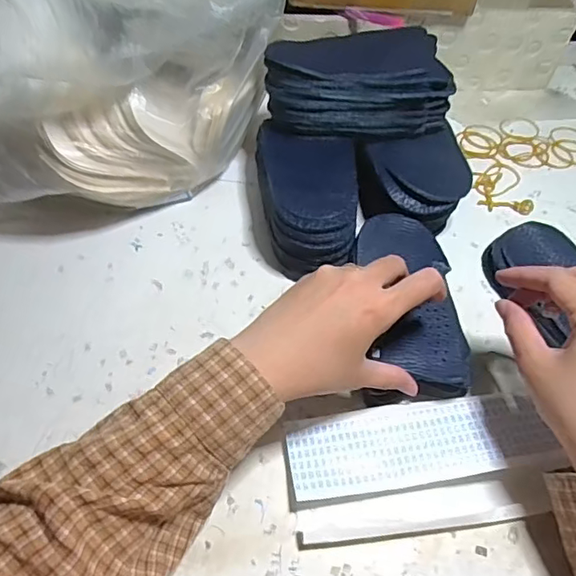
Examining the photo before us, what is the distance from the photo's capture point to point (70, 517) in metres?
0.254

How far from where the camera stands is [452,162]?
0.446 meters

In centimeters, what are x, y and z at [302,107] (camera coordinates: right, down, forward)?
(1.1, -14.7, 43.2)

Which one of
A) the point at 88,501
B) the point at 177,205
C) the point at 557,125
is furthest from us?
the point at 557,125

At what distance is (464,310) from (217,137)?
245mm

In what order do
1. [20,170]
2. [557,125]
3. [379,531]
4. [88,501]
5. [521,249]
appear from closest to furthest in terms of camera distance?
[88,501] → [379,531] → [20,170] → [521,249] → [557,125]

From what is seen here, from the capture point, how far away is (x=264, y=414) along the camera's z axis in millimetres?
290

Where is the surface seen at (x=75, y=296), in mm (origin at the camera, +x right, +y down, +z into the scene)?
(-172, 7, 427)

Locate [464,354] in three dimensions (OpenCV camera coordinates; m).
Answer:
(0.124, 0.047, 0.373)

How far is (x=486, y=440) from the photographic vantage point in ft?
1.146

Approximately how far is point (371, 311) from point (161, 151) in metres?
0.216

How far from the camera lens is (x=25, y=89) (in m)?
0.400

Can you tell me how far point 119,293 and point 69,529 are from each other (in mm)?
211

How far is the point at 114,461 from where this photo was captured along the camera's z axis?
267 millimetres

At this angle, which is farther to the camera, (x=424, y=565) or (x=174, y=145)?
(x=174, y=145)

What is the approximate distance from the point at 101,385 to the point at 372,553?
216 millimetres

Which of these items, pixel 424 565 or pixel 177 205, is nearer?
pixel 424 565

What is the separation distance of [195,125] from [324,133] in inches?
4.27

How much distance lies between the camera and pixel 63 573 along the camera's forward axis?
24.3cm

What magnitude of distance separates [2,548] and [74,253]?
258 millimetres

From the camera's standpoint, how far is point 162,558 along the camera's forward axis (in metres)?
0.288

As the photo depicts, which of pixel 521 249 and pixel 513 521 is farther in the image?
pixel 521 249

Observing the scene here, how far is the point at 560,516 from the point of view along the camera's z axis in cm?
30.1
